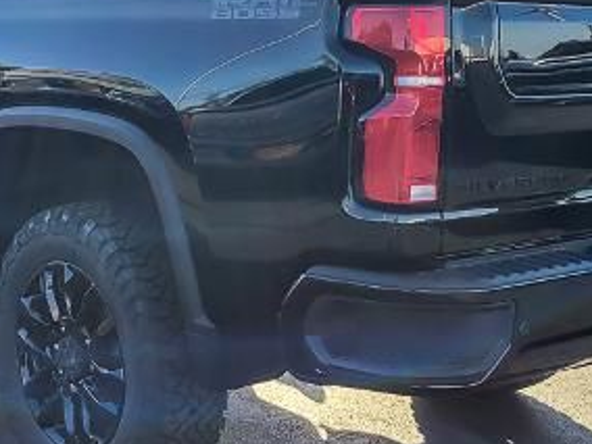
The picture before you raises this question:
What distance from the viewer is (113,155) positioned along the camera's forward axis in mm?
3327

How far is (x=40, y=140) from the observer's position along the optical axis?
11.5 ft

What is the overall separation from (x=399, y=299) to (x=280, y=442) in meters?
1.58

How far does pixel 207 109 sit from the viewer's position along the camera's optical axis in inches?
112

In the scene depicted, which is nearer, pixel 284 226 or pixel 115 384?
pixel 284 226

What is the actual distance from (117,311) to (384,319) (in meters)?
0.85

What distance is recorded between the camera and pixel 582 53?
9.34 feet

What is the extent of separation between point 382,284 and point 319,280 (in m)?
0.16

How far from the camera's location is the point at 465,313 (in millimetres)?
2582

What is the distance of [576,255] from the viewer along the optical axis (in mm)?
2836

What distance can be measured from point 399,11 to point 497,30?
257mm

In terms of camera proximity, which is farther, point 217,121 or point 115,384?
point 115,384

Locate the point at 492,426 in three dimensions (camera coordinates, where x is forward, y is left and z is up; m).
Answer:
(4.21, -0.71, -0.74)

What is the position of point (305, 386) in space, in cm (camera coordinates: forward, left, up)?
(463, -3, -66)

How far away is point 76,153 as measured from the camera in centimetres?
345

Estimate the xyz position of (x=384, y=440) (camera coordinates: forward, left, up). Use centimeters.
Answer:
(404, -30, -76)

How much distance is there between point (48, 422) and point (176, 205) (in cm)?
100

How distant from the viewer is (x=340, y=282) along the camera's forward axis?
2614mm

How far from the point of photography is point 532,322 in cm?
266

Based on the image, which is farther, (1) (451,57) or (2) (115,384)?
(2) (115,384)

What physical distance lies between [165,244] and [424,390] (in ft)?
2.82
